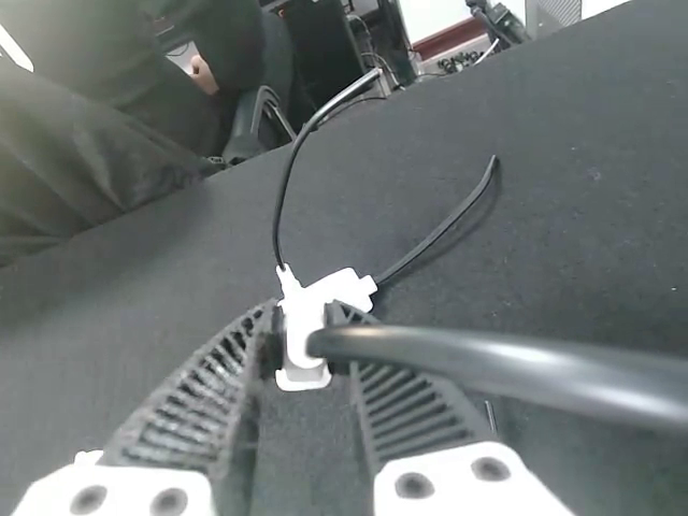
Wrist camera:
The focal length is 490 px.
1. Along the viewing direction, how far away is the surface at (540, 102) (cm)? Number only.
35.1
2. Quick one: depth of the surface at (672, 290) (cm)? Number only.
23.6
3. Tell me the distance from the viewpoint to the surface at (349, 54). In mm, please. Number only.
1433
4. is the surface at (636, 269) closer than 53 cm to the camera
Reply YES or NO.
YES.
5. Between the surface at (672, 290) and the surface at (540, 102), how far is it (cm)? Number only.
17.1
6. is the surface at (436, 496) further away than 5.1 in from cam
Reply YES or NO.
NO.
